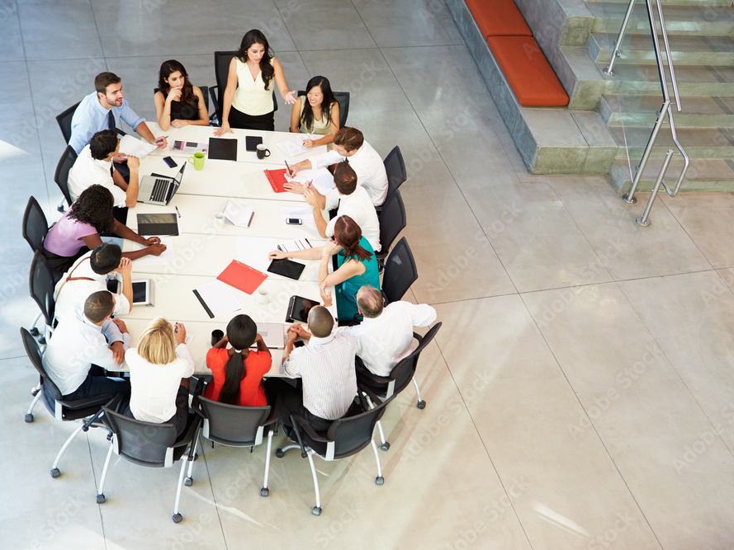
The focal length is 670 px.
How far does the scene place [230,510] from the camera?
164 inches

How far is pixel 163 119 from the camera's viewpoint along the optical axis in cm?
548

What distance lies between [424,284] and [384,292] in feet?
2.81

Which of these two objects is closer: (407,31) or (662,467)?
(662,467)

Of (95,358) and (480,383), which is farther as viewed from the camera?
(480,383)

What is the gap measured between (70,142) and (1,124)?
5.28 ft

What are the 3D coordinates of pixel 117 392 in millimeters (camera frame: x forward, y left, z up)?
(4047, 1489, -701)

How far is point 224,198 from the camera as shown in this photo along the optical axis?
5.01m

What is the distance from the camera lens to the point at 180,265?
14.7 ft

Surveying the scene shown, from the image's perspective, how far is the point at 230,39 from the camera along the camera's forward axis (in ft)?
25.7

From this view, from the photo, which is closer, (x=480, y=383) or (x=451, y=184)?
(x=480, y=383)

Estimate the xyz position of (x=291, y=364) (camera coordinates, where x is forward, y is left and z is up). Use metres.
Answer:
(3.92, 0.44, -0.52)

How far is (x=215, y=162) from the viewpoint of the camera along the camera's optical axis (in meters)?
5.32

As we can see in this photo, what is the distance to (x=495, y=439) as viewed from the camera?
477 cm

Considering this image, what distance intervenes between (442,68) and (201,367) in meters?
5.45

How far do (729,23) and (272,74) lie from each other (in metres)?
5.01

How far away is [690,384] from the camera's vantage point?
5.28 metres

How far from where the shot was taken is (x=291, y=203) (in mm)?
5095

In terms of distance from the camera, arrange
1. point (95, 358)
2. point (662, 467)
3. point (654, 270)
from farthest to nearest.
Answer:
1. point (654, 270)
2. point (662, 467)
3. point (95, 358)

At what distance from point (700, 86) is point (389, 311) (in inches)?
194

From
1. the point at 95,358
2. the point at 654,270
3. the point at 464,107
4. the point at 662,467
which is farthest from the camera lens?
the point at 464,107

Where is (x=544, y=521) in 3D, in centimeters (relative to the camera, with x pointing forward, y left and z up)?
(437, -116, -161)

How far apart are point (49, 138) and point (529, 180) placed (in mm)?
4667
